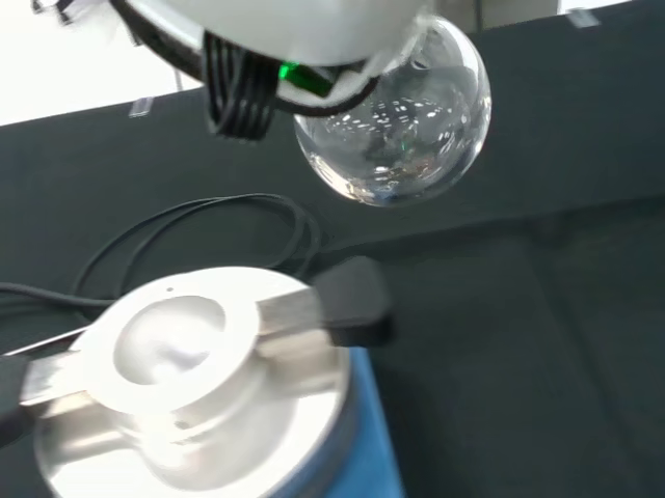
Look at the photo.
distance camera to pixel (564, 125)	22.1 in
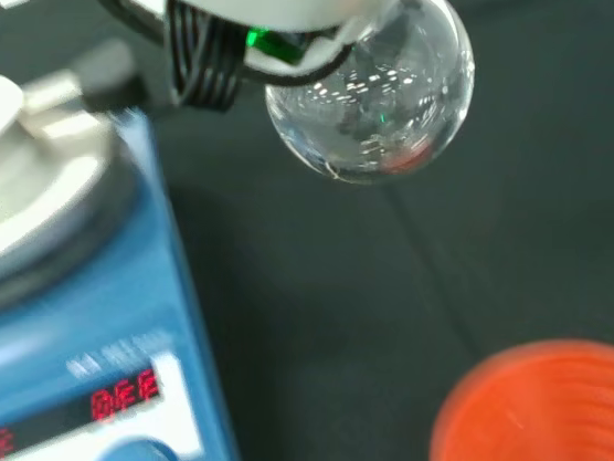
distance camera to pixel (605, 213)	14.0 in
